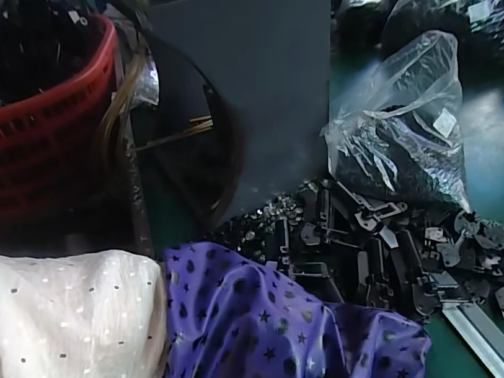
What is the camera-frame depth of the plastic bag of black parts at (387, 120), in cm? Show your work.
Edge pixels: (425, 32), (425, 202)
Physical size across the view: about 22.0 cm
Size in pixels = 202 - 32 = 170 px
Focal length: about 360 px
Distance from the camera = focal length * physical size / size in pixels = 360 * 22.0 / 170 = 46.6 cm
